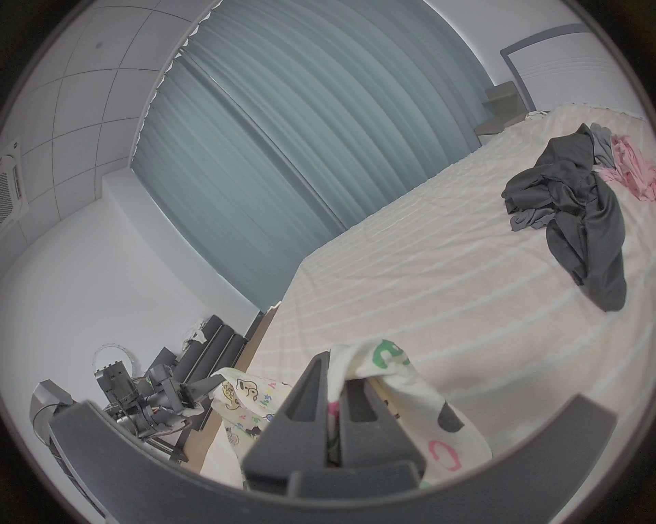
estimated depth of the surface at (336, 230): 1492 millimetres
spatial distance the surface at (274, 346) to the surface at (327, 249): 664 millimetres
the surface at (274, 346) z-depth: 651 millimetres
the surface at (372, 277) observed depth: 572 millimetres
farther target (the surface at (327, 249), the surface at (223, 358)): the surface at (223, 358)
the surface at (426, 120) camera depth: 906 millimetres
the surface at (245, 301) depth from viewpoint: 2267 millimetres
